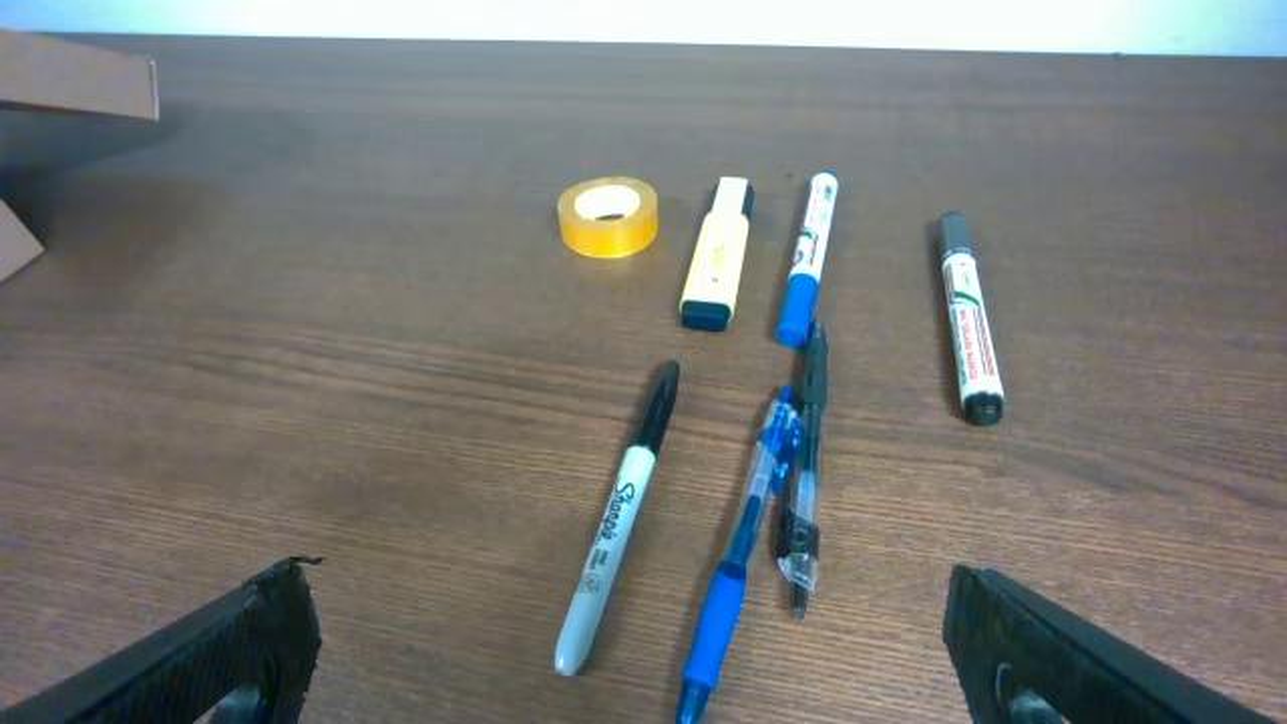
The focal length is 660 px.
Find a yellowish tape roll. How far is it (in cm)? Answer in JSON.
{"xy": [606, 204], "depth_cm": 37.6}
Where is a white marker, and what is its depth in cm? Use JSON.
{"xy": [640, 453], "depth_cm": 25.7}
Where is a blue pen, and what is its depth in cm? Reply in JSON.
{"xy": [779, 435], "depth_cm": 26.3}
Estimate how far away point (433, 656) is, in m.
0.219
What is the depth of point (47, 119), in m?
0.525
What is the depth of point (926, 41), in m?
0.533
